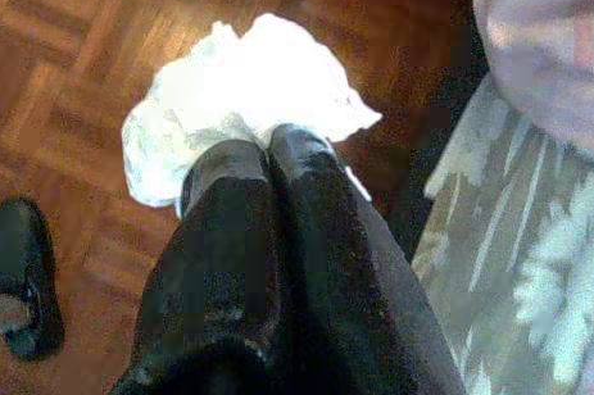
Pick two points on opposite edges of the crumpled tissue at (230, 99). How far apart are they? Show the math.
True size ≈ 5.3 cm
Edge pixels: (122, 139), (336, 60)
Size in pixels = √((336 - 122)² + (139 - 60)²) = 228 px
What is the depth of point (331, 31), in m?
0.669
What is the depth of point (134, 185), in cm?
10.7
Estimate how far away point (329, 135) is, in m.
0.113
